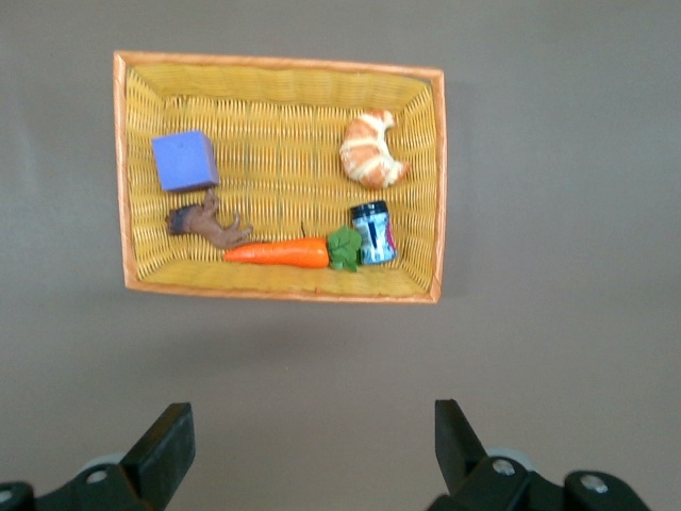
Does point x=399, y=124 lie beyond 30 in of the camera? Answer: No
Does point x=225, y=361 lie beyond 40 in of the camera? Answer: No
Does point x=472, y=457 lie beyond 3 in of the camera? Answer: Yes
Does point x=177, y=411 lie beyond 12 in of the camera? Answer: No
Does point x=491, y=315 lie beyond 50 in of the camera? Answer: No
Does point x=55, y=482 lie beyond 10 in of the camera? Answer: Yes
